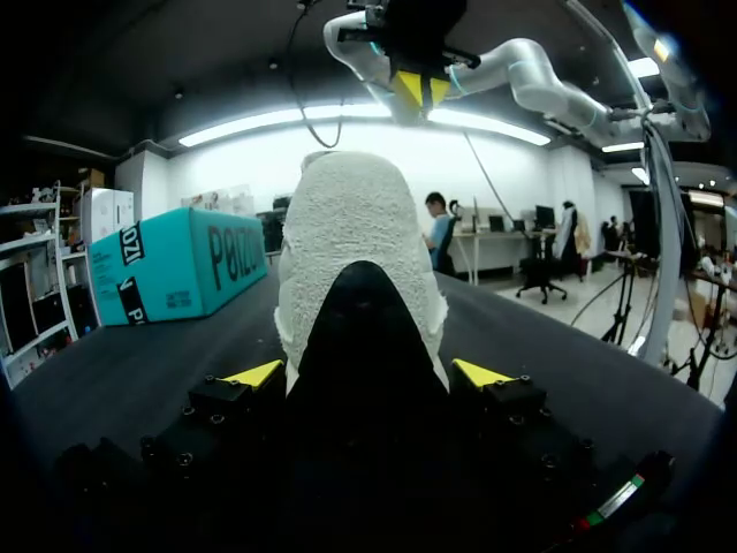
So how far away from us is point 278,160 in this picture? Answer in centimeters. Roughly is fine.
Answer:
283
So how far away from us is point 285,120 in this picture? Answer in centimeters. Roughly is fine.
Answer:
251
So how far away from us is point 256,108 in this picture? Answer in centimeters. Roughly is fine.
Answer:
222
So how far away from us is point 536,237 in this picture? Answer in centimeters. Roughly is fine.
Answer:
317
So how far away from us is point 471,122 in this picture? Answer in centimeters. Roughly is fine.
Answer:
284
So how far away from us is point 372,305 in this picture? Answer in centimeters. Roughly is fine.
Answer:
8
